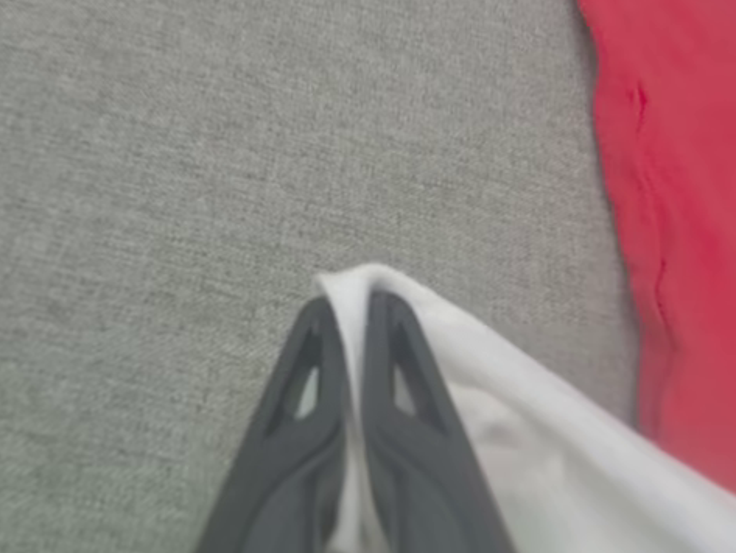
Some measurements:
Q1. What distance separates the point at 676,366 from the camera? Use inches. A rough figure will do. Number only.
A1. 6

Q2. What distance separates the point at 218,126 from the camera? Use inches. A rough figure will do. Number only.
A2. 7

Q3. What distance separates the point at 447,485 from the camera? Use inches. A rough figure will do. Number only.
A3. 3

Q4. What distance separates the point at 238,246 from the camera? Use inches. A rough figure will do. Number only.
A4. 6

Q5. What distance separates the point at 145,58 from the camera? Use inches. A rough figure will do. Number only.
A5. 7

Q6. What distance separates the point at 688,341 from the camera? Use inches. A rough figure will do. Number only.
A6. 7

